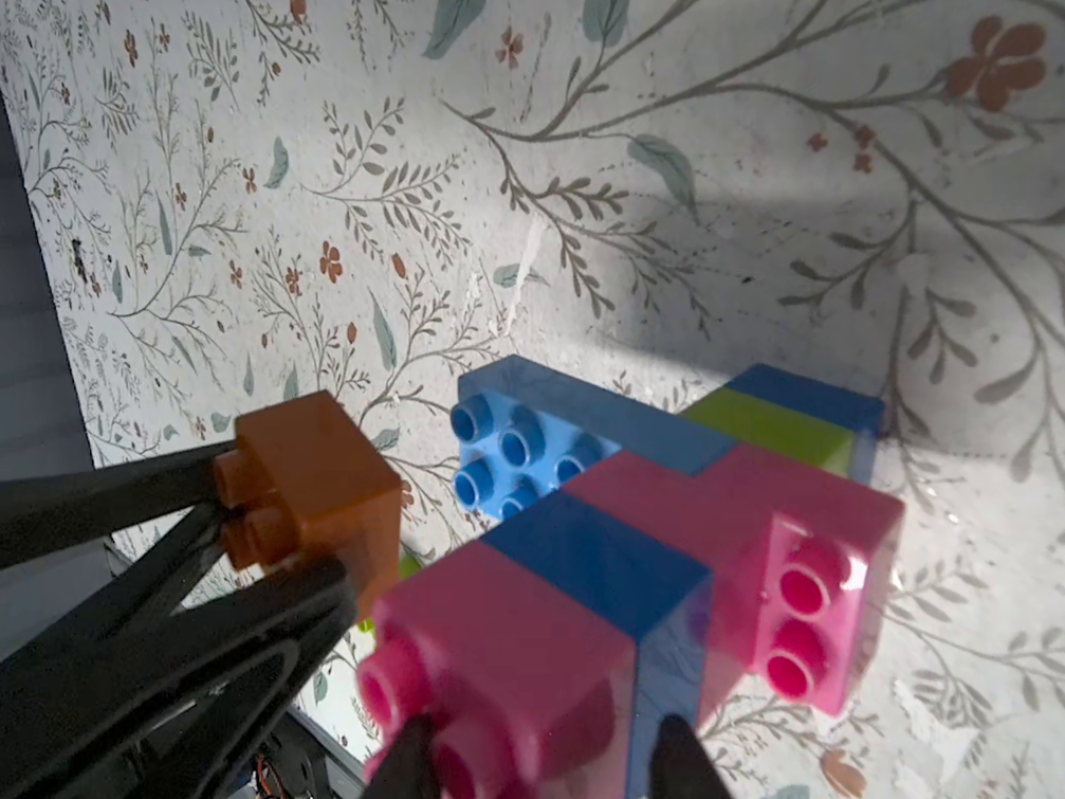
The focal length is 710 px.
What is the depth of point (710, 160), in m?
0.17
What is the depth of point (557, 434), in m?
0.15
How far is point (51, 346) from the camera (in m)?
0.64
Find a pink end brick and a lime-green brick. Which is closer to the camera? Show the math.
Pink end brick: pixel (497, 658), depth ≈ 8.9 cm
Lime-green brick: pixel (751, 420), depth ≈ 15.2 cm
Compare the depths: 8.9 < 15.2
Closer to the camera: pink end brick
